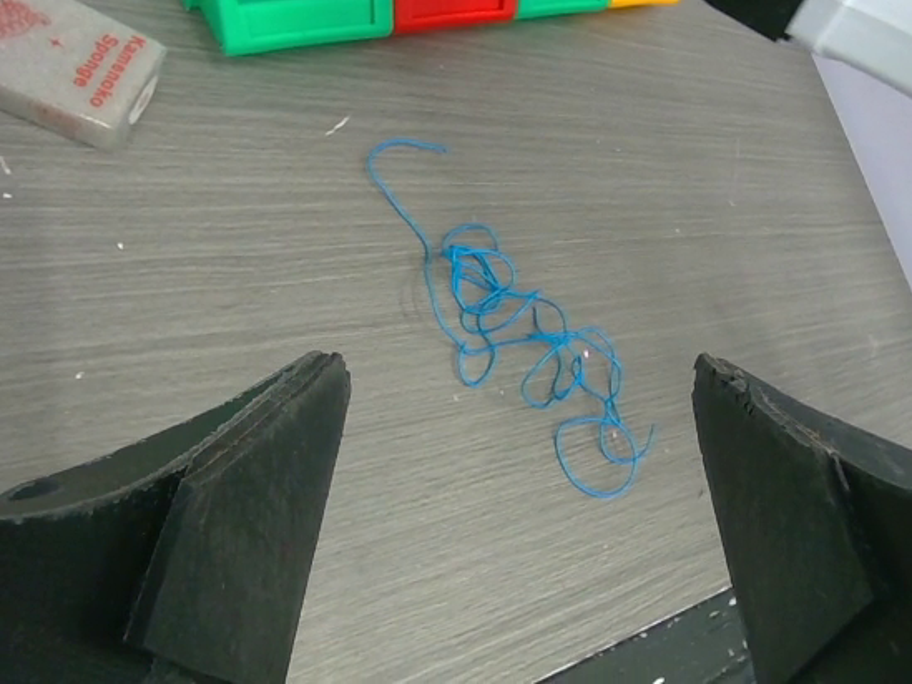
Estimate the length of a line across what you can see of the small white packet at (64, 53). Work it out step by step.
Actual span ≈ 7.1 cm
Opposite edges: (31, 120), (88, 7)
Span in pixels = √((88 − 31)² + (120 − 7)²) = 127 px
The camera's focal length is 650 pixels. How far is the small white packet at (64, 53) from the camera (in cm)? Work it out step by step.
Distance = focal length × actual span / span in pixels = 650 × 7.1 / 127 = 36.3 cm
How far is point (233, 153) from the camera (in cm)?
40.0
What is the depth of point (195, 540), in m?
0.08
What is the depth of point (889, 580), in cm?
6.9
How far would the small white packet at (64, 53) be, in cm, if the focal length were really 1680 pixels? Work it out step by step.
Distance = focal length × actual span / span in pixels = 1680 × 7.1 / 127 = 93.9 cm
